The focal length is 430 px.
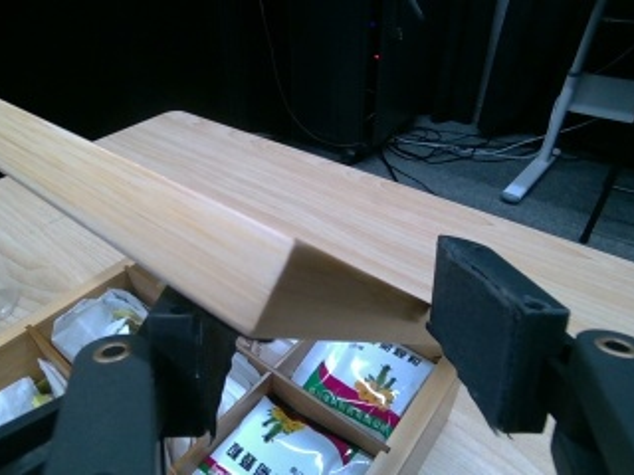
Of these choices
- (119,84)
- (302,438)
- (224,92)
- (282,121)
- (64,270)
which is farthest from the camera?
(282,121)

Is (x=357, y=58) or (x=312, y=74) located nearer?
(x=357, y=58)

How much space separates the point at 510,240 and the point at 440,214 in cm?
7.5

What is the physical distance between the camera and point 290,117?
5.987 ft

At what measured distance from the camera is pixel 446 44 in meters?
2.079

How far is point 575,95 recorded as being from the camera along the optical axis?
5.727 ft

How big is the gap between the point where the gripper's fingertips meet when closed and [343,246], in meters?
0.325

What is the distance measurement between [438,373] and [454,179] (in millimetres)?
1747

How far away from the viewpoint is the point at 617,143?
1.909 metres

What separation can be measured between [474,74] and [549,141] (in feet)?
1.663

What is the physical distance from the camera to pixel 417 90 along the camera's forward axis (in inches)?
82.49

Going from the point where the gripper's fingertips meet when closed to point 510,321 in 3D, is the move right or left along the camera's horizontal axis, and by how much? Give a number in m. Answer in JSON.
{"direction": "right", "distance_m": 0.028}

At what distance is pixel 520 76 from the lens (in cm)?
199.3

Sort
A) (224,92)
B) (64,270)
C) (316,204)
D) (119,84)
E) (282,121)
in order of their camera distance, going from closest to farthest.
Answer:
(64,270) → (316,204) → (119,84) → (224,92) → (282,121)

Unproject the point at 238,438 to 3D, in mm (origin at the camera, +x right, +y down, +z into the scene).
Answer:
(-39, 99, 210)

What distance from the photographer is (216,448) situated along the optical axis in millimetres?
208

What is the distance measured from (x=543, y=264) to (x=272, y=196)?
0.292 m

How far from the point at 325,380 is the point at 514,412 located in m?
0.175

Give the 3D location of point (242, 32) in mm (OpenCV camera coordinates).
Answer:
(-254, -698, 1452)

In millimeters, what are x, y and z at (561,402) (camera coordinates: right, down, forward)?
(38, 26, 68)

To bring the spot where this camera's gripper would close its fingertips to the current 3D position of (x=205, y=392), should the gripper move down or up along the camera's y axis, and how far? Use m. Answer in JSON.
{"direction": "down", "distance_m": 0.020}

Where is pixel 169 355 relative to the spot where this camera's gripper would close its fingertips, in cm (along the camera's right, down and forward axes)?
(-2.8, 1.3, -4.4)

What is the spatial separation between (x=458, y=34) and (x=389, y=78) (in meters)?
0.535

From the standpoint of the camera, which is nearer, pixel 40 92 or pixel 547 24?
pixel 40 92

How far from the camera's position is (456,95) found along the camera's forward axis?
2215 mm

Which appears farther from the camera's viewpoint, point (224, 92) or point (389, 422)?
point (224, 92)

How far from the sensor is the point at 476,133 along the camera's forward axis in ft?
7.217
